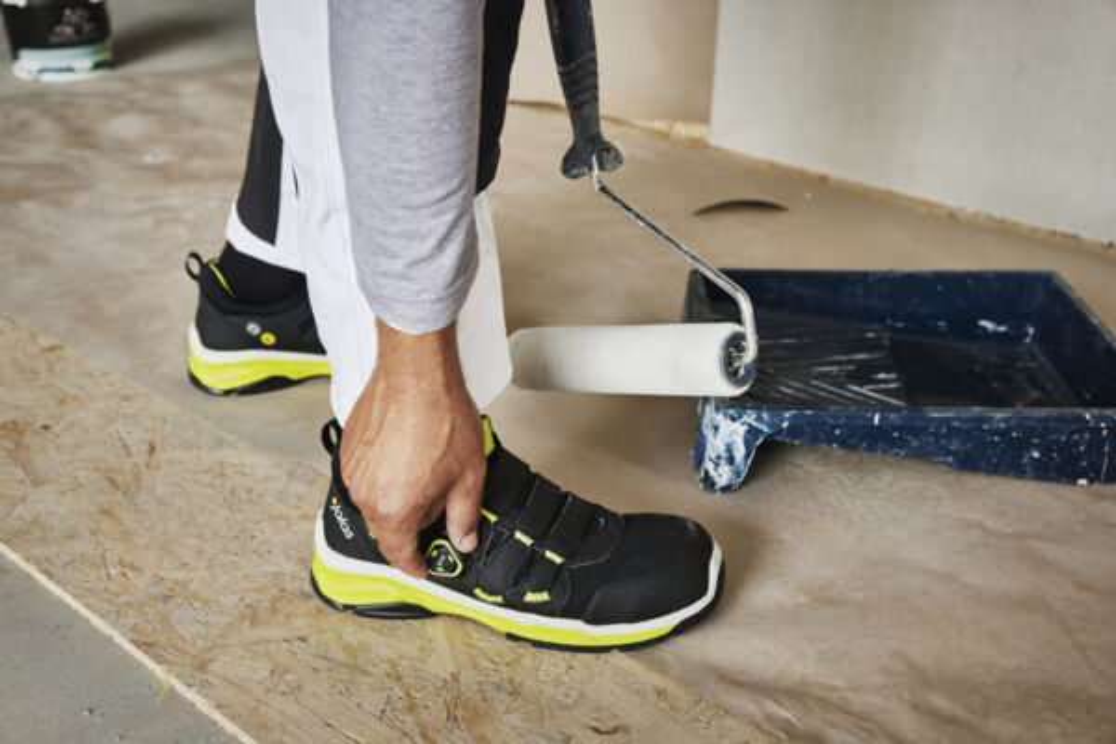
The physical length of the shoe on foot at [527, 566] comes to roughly 29.2 cm.
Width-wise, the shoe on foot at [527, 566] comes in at 11.8 cm.
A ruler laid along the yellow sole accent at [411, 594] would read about 25.8 cm.
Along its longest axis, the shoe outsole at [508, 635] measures 29.0 cm.
